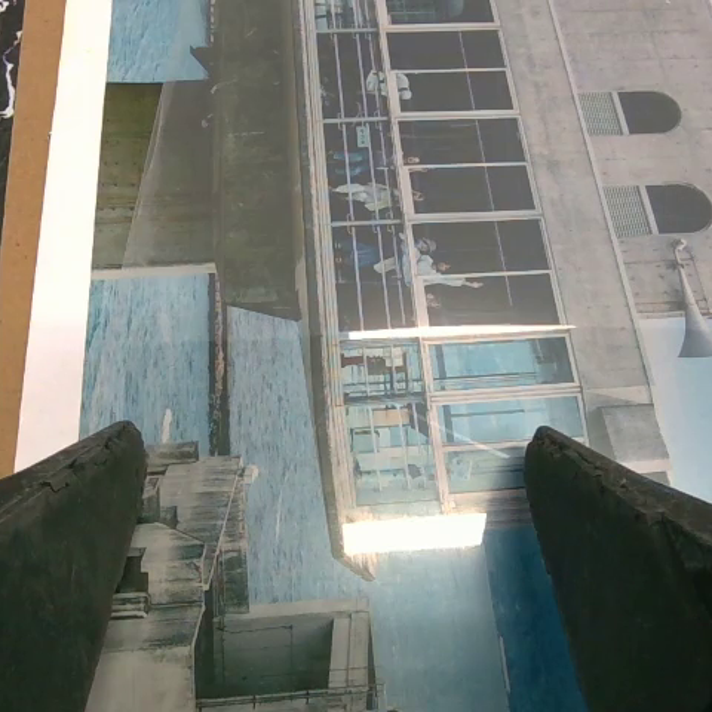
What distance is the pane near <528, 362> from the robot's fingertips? 55 mm
